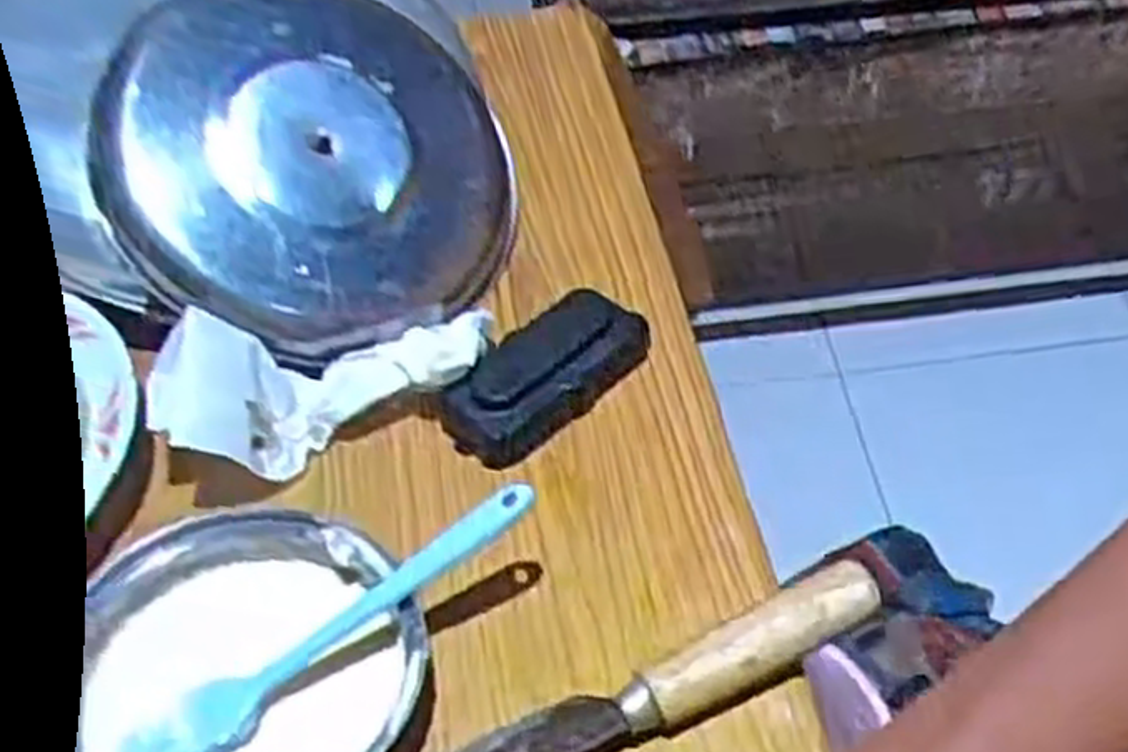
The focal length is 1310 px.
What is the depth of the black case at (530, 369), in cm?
62.2
